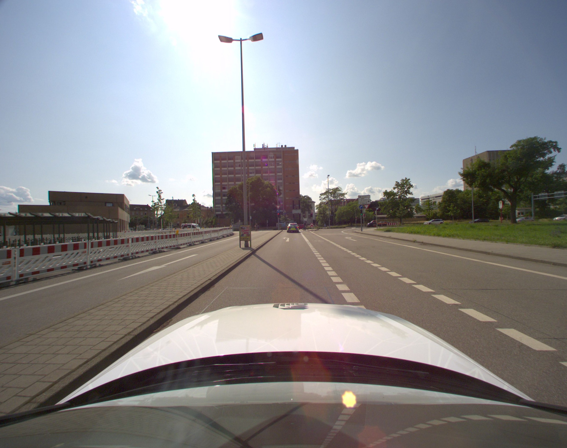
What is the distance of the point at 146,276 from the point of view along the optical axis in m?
6.47

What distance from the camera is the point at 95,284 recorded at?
18.7ft

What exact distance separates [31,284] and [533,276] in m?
14.5

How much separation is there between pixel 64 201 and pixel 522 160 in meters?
64.6

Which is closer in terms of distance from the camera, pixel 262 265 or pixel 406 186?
pixel 262 265

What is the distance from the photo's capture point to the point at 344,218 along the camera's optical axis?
7464cm

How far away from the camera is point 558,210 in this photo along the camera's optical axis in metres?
63.0

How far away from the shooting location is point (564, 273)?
6.10 metres

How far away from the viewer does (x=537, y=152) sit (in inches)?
996

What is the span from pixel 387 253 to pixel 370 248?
1.99m

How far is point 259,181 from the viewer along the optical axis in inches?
3105

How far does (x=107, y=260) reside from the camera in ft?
30.9

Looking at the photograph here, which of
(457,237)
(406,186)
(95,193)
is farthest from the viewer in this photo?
(406,186)

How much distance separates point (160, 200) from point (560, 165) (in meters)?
101

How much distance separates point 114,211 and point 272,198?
5390cm

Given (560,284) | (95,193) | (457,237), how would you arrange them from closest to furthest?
(560,284) → (457,237) → (95,193)

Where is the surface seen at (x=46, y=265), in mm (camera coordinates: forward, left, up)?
(9312, 10602, -1846)

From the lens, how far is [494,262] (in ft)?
26.1

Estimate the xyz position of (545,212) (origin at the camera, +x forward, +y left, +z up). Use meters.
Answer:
(63.89, -77.60, 3.14)

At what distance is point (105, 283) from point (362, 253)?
32.2 feet

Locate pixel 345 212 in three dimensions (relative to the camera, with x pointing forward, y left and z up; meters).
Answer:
(66.97, -18.40, 3.18)
